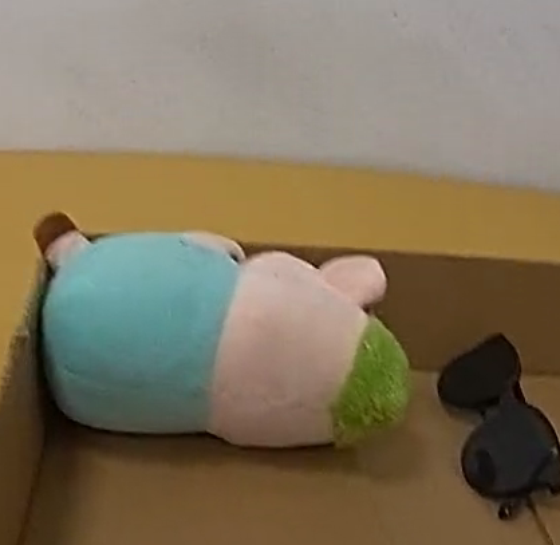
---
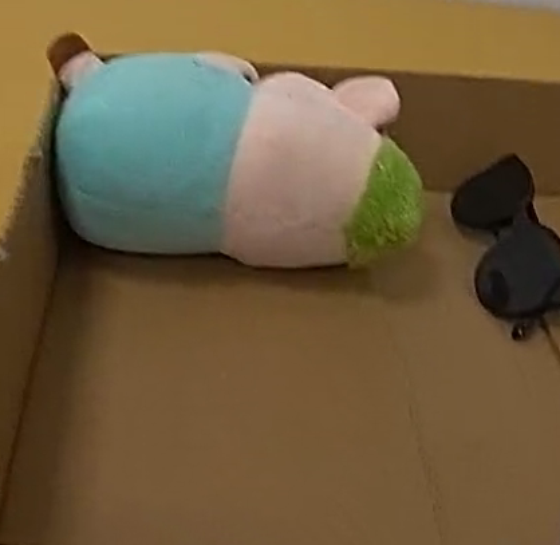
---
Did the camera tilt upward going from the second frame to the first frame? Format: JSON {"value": "yes"}
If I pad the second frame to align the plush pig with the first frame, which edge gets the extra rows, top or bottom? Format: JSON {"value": "top"}
